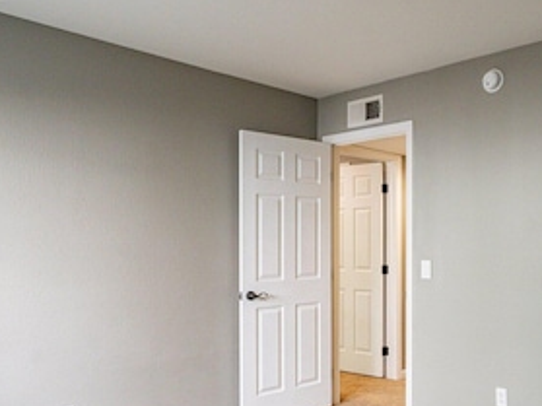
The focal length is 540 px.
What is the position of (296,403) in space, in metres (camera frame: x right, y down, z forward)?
(0.21, 1.51, 4.03)

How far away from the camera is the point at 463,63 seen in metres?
3.40

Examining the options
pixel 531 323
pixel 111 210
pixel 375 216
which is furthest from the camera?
pixel 375 216

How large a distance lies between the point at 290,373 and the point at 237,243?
3.45 ft

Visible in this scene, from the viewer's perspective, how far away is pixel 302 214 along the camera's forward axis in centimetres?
418

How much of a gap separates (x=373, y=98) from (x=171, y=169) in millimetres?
1501

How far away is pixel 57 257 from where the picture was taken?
3.27 meters

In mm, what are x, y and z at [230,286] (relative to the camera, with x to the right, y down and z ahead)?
(-249, 594, 3908)

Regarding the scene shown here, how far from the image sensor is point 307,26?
3.01 meters

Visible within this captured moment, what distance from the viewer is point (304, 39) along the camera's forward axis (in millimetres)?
3216

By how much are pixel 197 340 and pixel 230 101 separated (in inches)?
65.2

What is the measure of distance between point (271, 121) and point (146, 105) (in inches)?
37.0

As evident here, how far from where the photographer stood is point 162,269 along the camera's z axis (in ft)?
11.9

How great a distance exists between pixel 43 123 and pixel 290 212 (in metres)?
1.66

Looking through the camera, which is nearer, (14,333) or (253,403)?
(14,333)

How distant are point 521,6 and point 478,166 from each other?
1.02 m

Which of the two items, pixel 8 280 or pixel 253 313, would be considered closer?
pixel 8 280

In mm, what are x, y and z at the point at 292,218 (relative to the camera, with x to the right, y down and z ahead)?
(192, 125, 4131)

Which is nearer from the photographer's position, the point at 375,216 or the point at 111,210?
the point at 111,210

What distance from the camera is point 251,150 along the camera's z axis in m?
3.95

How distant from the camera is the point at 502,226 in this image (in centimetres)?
311

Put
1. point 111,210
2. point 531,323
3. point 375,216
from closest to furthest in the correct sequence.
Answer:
point 531,323 < point 111,210 < point 375,216

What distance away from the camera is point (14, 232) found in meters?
3.16
